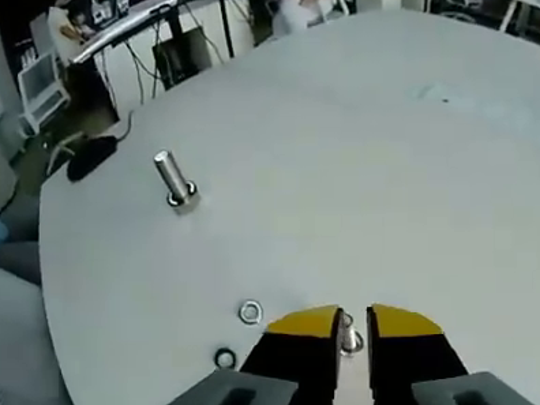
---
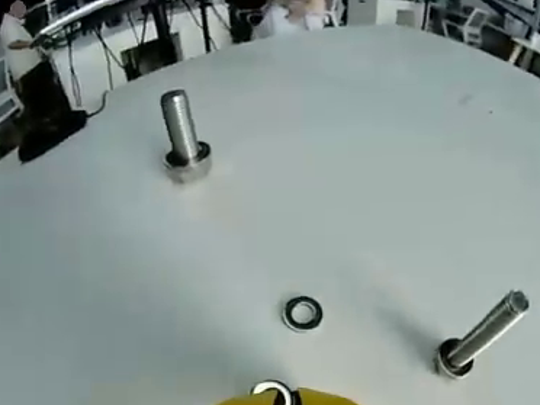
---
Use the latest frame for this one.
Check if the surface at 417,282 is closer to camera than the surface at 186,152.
yep
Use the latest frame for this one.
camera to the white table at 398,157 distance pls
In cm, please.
23.3
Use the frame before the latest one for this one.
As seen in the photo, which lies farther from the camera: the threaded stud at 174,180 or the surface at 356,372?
threaded stud at 174,180
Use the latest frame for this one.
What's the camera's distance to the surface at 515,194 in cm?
19.8
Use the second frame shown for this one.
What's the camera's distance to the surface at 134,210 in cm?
20.7
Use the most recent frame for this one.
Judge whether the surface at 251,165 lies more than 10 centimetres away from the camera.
yep
